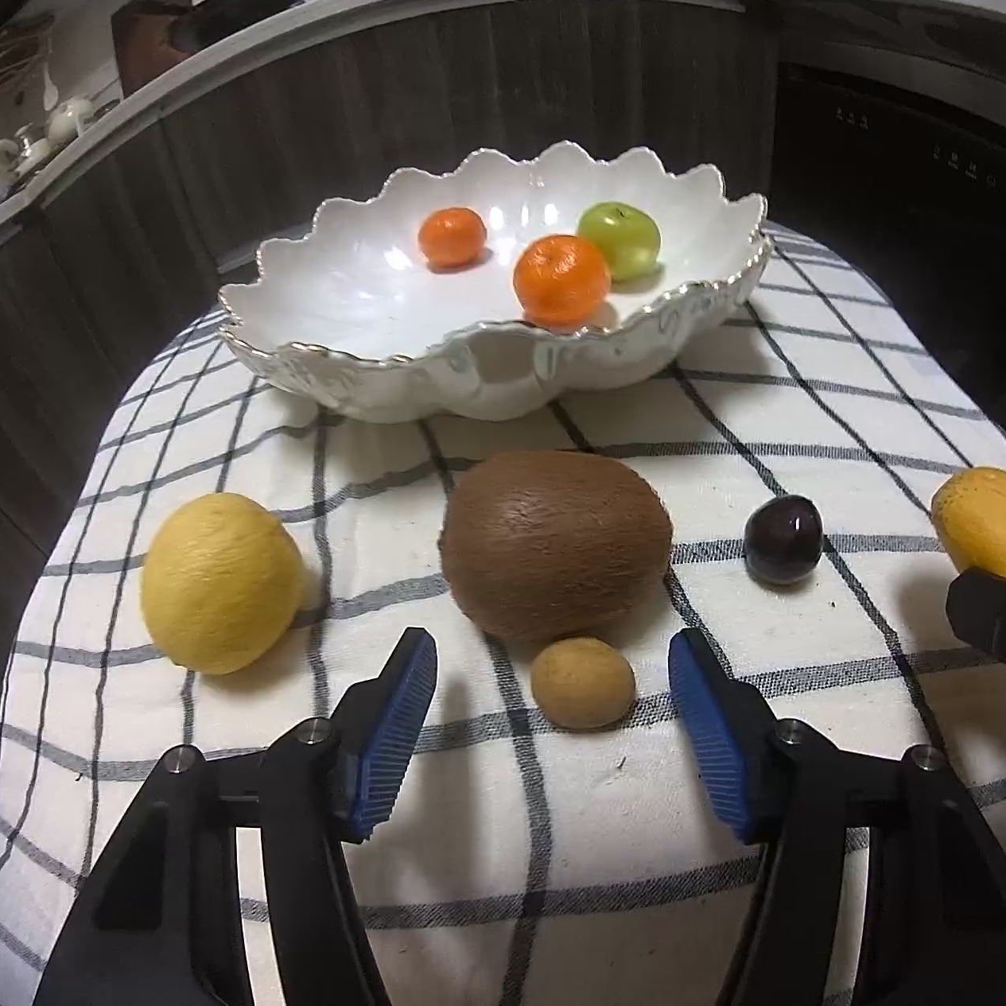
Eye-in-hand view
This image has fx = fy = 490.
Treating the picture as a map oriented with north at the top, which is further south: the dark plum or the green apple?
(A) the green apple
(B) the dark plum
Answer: B
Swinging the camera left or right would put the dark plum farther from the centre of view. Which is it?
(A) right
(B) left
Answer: B
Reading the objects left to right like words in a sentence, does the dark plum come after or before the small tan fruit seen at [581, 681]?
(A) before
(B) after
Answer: B
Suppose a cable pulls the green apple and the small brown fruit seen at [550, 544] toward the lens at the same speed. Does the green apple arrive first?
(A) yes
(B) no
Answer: B
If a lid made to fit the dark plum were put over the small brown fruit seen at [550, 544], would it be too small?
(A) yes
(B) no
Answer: A
